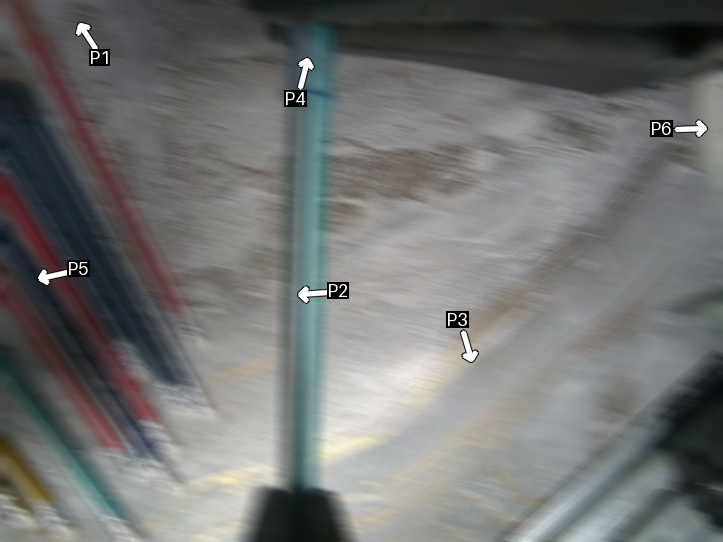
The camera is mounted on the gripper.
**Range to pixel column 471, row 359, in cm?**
approximately 24 cm

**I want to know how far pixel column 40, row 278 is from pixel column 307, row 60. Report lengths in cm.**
approximately 17 cm

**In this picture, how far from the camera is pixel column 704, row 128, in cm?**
approximately 29 cm

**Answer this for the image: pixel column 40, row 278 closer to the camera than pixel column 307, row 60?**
no

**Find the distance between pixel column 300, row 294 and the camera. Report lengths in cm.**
approximately 9 cm

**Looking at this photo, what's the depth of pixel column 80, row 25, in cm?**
approximately 18 cm

